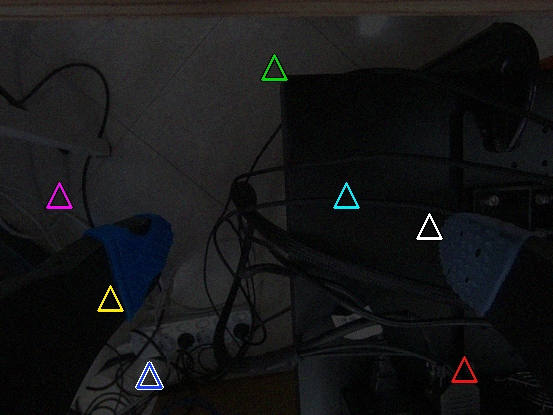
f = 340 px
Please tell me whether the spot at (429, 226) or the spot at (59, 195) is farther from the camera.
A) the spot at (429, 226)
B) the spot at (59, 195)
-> B
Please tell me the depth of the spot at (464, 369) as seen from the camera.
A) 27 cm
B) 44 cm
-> A
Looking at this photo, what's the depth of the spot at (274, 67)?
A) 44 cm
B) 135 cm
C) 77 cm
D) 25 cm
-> C
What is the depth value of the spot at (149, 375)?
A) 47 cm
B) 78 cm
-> B
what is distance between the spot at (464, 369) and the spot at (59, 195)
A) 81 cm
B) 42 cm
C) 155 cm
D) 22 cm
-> A
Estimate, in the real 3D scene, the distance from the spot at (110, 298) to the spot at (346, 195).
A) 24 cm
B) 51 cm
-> A
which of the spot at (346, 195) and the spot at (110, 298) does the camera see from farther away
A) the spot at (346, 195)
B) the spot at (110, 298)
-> A
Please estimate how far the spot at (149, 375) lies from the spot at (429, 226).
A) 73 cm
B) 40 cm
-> A
